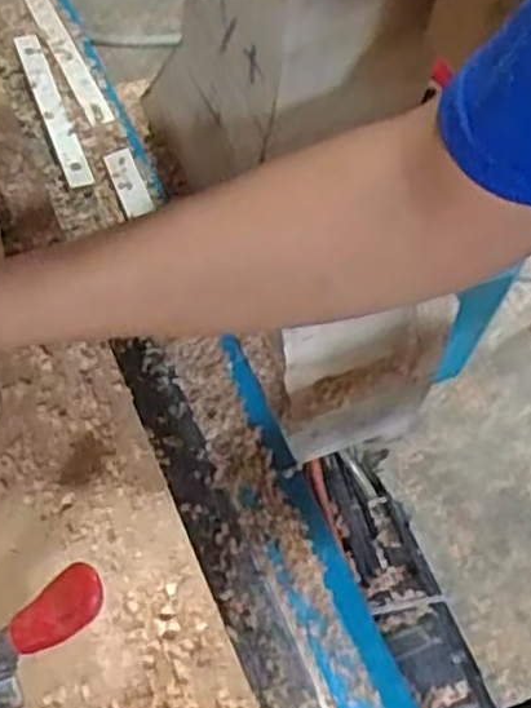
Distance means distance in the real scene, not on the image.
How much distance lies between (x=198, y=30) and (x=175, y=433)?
0.288m

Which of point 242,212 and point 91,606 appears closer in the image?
point 91,606

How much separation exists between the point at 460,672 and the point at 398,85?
479 mm

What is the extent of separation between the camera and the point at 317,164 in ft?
1.305

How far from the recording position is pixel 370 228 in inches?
15.87

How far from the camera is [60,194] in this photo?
767mm

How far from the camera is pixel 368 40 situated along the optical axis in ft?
1.798

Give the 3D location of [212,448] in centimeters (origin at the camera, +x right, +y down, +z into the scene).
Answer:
(-3.9, 7.0, 65.3)

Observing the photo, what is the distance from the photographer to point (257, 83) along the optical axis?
59.0 centimetres

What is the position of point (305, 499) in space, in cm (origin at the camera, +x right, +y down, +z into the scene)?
(2.8, 10.5, 64.4)

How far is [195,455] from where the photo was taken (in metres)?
0.647

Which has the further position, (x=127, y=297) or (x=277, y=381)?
(x=277, y=381)

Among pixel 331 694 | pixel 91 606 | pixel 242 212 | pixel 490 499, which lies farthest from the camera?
pixel 490 499

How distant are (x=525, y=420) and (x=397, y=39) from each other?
122.3 centimetres

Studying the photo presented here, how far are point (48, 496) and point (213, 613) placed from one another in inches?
4.27

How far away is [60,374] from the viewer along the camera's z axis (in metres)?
0.513

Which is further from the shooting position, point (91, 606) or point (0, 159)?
point (0, 159)

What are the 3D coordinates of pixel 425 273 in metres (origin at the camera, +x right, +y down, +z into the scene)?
(0.073, -0.037, 0.416)

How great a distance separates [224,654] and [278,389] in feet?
0.982

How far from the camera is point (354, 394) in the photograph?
2.370 ft

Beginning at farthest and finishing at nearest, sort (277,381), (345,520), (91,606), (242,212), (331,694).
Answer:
(345,520) → (277,381) → (331,694) → (242,212) → (91,606)

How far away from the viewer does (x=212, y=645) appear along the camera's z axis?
44.1 centimetres

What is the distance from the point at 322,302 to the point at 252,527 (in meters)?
0.256
